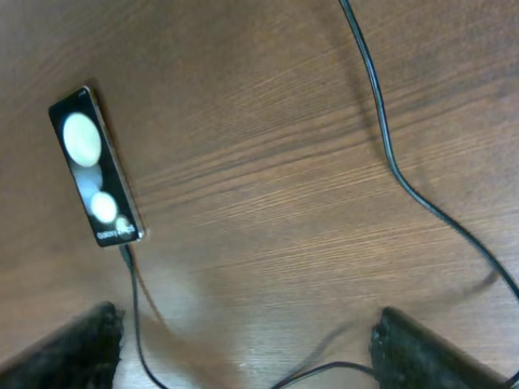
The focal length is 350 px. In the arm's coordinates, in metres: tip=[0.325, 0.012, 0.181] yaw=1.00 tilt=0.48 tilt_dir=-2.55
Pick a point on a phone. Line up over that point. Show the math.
Phone: pixel (75, 112)
Spot straight below the gripper: (361, 185)
Error right in the image: about -0.290 m
Error up in the image: about 0.050 m
Image right, in the arm's axes = (cos(yaw), sin(yaw)) = (cos(1.00), sin(1.00)) = (0.540, 0.841)
Image up, in the arm's axes = (-sin(yaw), cos(yaw)) = (-0.841, 0.540)
Move = error right * image right + error up * image up = -0.290 * (0.540, 0.841) + 0.050 * (-0.841, 0.540) = (-0.199, -0.217) m
New position = tip + move = (0.325, 0.012) + (-0.199, -0.217) = (0.126, -0.205) m
Distance to move = sqrt((-0.199)^2 + (-0.217)^2) = 0.294 m
Lined up before the move (within 0.02 m)? 0.294 >= 0.02, so no
